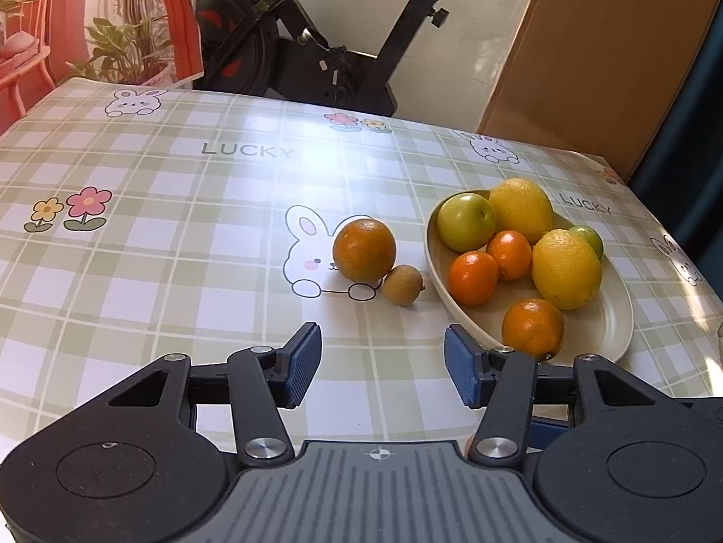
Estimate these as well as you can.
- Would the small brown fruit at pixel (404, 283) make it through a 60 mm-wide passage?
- Yes.
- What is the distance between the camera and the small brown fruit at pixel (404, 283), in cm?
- 25.3 cm.
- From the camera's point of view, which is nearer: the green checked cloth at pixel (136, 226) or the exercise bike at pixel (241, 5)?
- The green checked cloth.
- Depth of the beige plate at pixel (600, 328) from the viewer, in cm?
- 28.2 cm.
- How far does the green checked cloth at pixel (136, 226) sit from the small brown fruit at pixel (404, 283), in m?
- 0.198 m.
